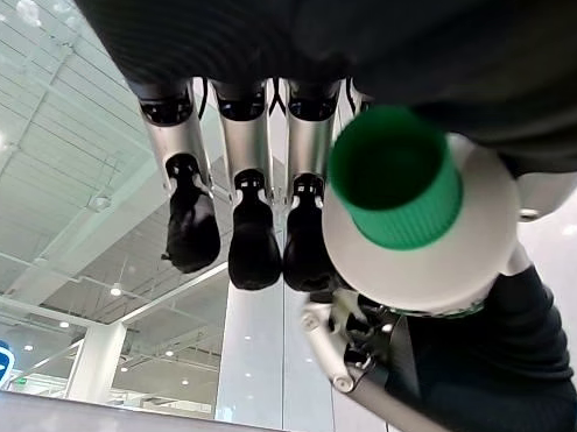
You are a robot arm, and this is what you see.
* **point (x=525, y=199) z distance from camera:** 0.107 meters
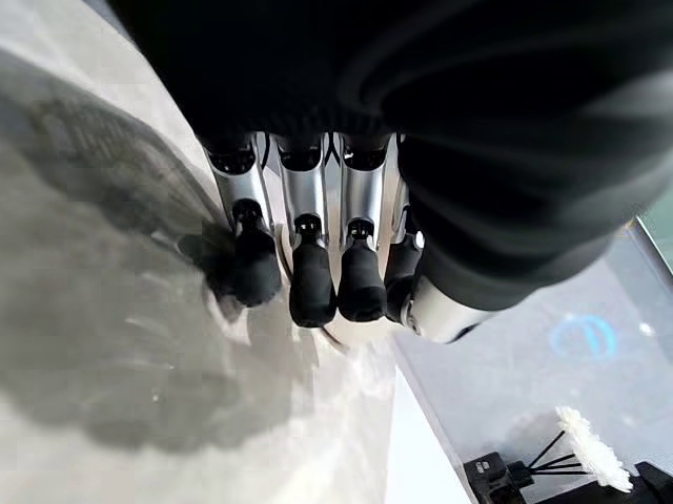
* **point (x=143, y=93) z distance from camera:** 0.111 meters
